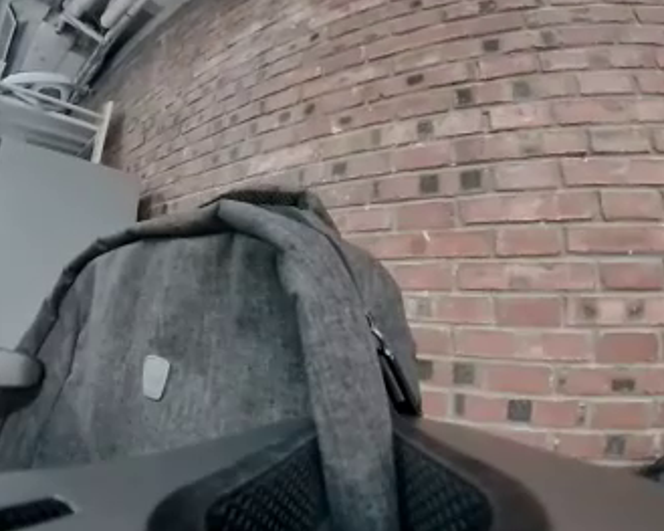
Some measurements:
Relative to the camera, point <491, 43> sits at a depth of 50 centimeters.
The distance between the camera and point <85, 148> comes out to 142 centimeters.
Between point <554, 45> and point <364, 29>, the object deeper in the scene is point <364, 29>.
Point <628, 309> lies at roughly 36 centimeters from the camera.
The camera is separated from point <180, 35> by 117 centimeters.
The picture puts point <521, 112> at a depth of 47 centimeters.
